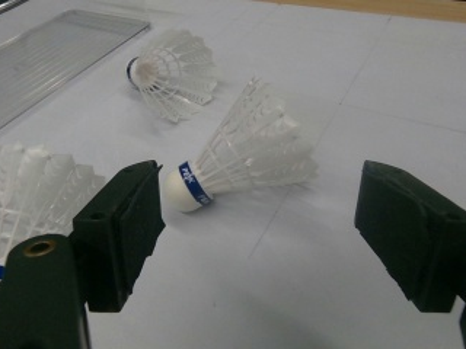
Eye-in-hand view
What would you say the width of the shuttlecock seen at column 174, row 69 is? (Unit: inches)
Around 2.7 inches.

